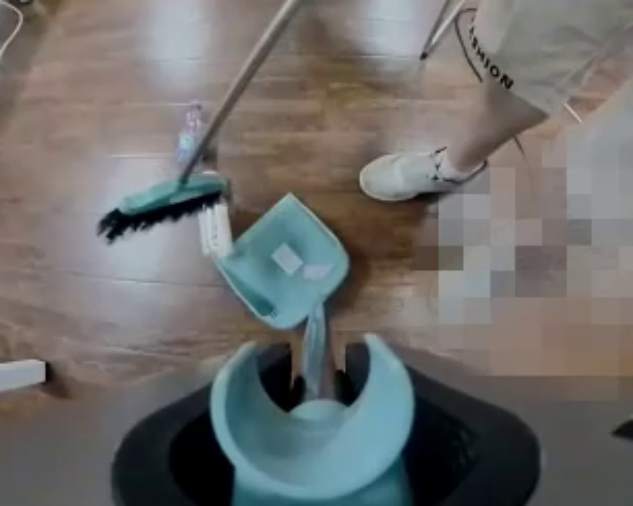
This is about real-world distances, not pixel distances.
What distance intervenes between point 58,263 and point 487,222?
1.144 metres

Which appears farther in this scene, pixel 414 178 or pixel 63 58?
pixel 63 58

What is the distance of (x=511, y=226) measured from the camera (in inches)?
29.43

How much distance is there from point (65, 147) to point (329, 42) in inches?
34.52

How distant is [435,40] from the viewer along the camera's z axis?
2.516 feet

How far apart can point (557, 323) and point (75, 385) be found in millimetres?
1250

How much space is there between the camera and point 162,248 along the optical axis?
0.735 m

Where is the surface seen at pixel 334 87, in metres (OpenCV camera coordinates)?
(0.049, -0.458, 0.783)

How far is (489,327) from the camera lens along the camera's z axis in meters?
0.723

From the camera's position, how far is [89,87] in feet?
2.553

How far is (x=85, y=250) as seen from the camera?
728 millimetres

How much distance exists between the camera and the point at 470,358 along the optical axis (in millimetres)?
716

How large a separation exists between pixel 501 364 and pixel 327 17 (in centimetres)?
112.0

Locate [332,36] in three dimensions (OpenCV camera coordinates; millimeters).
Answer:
(46, -657, 799)

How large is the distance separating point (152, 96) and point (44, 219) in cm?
48.2

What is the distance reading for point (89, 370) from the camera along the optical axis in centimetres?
69.4

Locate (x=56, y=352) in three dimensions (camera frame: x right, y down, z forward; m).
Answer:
(-0.674, 0.292, 0.696)

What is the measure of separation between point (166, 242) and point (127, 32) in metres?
0.776

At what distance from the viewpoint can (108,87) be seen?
30.66 inches

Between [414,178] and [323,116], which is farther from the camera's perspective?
[323,116]
